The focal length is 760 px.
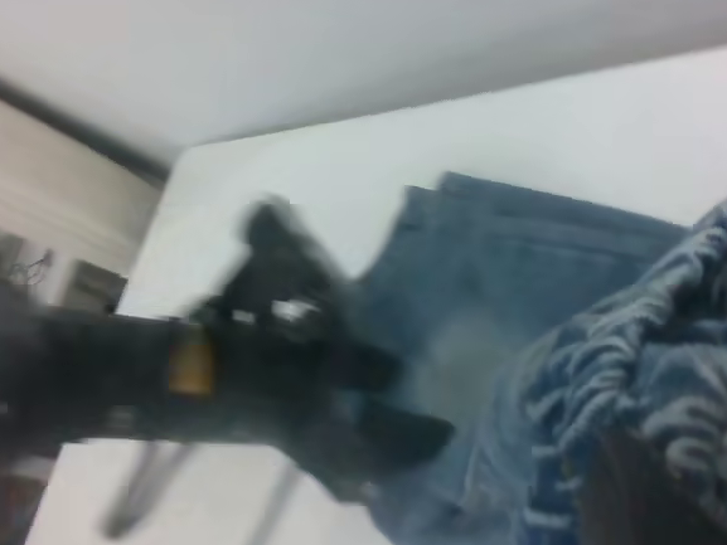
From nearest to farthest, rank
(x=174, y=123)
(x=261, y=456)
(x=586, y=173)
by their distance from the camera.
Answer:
(x=586, y=173) < (x=261, y=456) < (x=174, y=123)

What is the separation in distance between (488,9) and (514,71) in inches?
2.63

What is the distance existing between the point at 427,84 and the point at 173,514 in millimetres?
453

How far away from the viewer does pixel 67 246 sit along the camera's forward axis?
105.8 centimetres

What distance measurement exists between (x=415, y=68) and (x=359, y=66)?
5.4cm

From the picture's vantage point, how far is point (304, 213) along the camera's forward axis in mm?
719

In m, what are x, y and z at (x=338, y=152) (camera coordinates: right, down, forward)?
(-0.023, -0.111, 0.708)

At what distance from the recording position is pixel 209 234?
87.9 cm

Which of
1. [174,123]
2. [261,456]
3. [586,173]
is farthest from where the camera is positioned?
[174,123]

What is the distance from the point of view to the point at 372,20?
587 millimetres

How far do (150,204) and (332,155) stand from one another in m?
0.475

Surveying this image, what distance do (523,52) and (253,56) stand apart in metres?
0.259

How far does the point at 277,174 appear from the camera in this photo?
79.4 cm

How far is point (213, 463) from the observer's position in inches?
27.29

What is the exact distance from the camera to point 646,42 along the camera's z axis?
0.496m

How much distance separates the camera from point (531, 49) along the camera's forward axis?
551mm

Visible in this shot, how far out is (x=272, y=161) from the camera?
2.669 ft

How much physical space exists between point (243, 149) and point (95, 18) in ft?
0.715

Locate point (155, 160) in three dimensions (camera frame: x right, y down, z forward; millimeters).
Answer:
(-290, -157, 1075)

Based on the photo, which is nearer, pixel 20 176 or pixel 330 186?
pixel 330 186

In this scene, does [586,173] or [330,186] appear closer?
[586,173]

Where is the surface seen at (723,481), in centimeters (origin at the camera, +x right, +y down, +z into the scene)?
(5.4, 3.1, 11.6)

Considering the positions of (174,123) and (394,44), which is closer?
(394,44)
